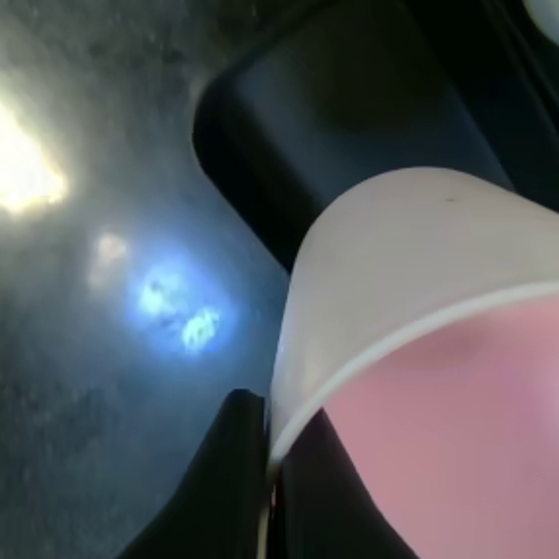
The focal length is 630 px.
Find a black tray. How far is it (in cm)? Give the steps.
Location: (382, 86)
Edges: (254, 228), (527, 76)
Span in the image = √((527 − 254)² + (228 − 76)²) = 312 px
Actual span ≈ 10.5 cm
Depth = focal length × actual span ÷ span in the image = 630 × 10.5 ÷ 312 = 21.2 cm
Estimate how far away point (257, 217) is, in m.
0.225
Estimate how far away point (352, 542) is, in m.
0.065
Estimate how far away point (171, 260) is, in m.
0.228
